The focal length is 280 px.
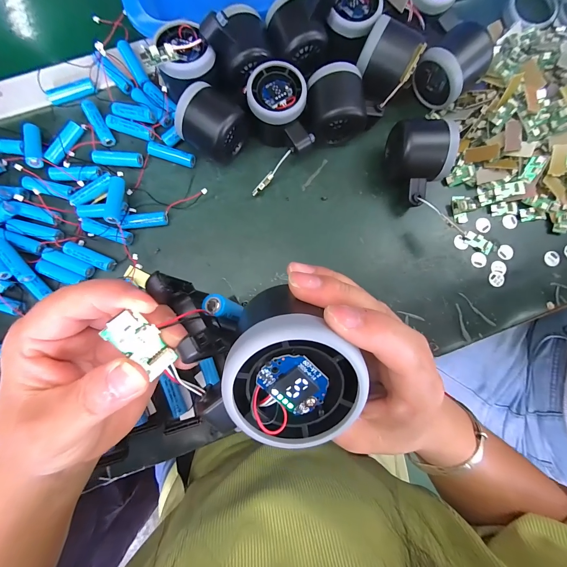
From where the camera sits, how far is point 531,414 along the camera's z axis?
0.431m

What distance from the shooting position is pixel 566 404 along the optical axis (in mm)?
382

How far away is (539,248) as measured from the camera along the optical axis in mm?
317

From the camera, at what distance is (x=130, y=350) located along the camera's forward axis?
0.110 m

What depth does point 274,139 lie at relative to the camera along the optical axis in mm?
313

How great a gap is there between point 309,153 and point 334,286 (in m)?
0.250

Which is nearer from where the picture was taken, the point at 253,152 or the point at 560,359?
the point at 253,152

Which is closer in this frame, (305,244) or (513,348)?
(305,244)

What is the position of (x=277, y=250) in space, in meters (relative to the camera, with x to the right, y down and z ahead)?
(-0.007, -0.037, 0.314)

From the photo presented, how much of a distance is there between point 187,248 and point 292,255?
4.60 inches

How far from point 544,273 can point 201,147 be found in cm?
40.1

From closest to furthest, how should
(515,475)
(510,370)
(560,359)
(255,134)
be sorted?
(515,475) → (255,134) → (560,359) → (510,370)

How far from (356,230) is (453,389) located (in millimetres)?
371

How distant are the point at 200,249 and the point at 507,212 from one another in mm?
349

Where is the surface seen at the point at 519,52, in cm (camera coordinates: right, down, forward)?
(26.2, -25.6, 31.0)

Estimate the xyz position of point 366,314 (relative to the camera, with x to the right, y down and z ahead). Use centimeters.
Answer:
(3.1, 1.1, 10.3)

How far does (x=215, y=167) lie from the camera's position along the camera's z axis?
31.5 centimetres

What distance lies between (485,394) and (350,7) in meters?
0.560

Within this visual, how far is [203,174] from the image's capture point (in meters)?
0.313

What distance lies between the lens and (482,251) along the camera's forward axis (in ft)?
1.026

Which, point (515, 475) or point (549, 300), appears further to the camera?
point (549, 300)

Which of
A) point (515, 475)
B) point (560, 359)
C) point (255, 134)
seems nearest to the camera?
point (515, 475)

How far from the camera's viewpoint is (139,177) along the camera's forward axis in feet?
1.019
